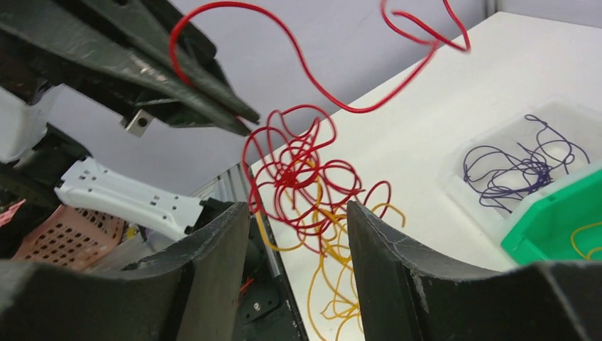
Query: Give me the depth of the spot at <277, 327>. I need it in cm. Roughly is fine.
Result: ~44cm.
Query: So how far away from us is the spot at <339, 299> in this picture in cm? Roughly is fine.
Result: ~43cm.
Query: Estimate how far the spot at <26, 138> lies from the spot at <292, 18> in the physical scene. I need it in cm. Roughly is fine.
Result: ~50cm.
Query: Of the spot at <385, 125> and the spot at <581, 253>, which one is farther from the camera?
Result: The spot at <385, 125>.
Query: What depth does the camera see the spot at <26, 138> at in cm? Roughly is fine.
Result: ~35cm.
Query: Find the distance between the spot at <287, 209> and the camera. I need it in cm. Roughly is fine.
Result: ~60cm.
Query: Calculate the distance from the spot at <277, 327> to the spot at <339, 299>. I need it in cm. Roughly is fine.
Result: ~10cm.
Query: Estimate the distance between the camera and the spot at <292, 18>. I need it in cm. Roughly is fine.
Result: ~64cm.
